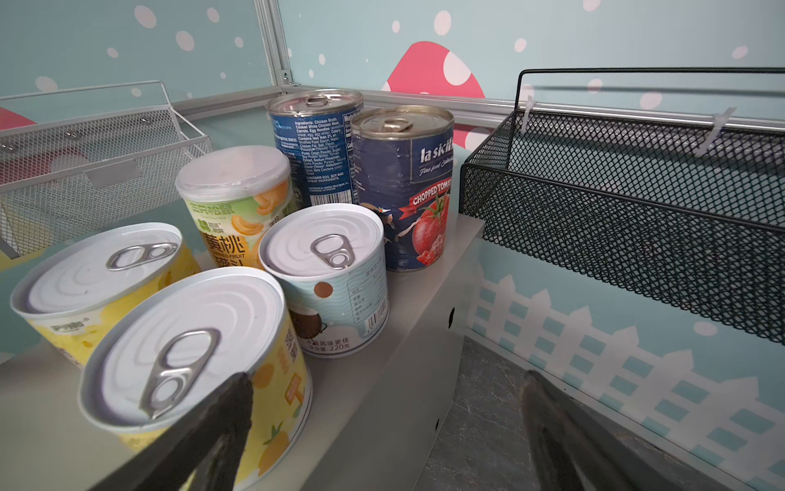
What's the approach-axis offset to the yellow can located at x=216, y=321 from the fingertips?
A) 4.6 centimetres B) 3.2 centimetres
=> B
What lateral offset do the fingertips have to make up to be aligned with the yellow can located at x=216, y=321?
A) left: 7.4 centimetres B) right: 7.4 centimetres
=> A
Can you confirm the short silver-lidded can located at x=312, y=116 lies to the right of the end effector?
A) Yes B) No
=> B
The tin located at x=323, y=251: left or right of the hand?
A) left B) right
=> A
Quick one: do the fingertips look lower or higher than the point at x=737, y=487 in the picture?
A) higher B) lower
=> A
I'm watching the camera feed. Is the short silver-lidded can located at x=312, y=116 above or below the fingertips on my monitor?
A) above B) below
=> A
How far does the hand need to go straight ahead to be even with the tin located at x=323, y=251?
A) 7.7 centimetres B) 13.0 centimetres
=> A
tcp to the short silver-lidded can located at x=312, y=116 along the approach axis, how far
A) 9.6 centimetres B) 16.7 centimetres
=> B
